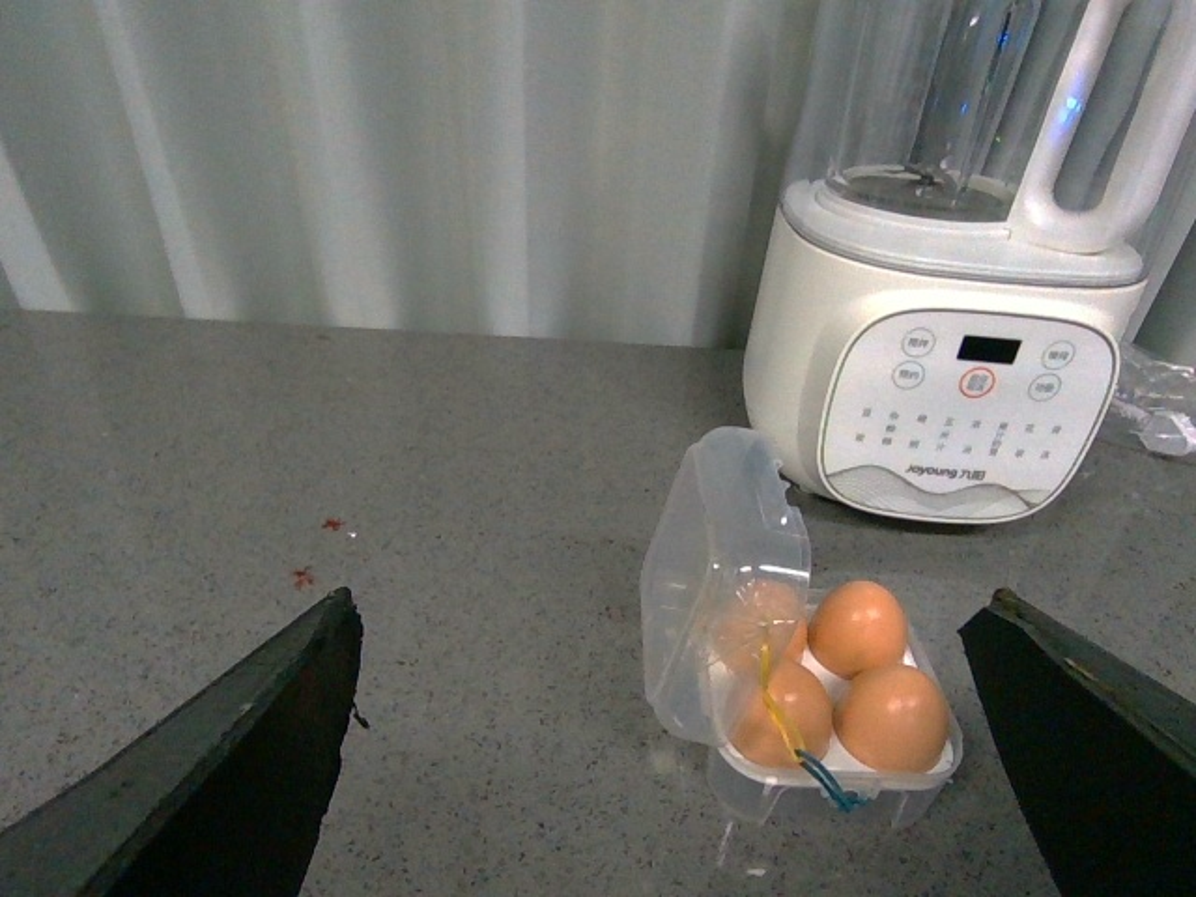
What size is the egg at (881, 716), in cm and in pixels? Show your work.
True size ≈ 4.1 cm
Edge pixels: (834, 714), (946, 720)
Apparent size = √((946 - 834)² + (720 - 714)²) = 112 px
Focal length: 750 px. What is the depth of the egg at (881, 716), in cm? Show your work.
Distance = focal length · true size / apparent size = 750 · 4.1 / 112 = 27.5 cm
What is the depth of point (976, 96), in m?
0.447
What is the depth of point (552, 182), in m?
0.614
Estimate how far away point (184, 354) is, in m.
0.639
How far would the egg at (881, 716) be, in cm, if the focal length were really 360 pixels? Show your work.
Distance = focal length · true size / apparent size = 360 · 4.1 / 112 = 13.2 cm
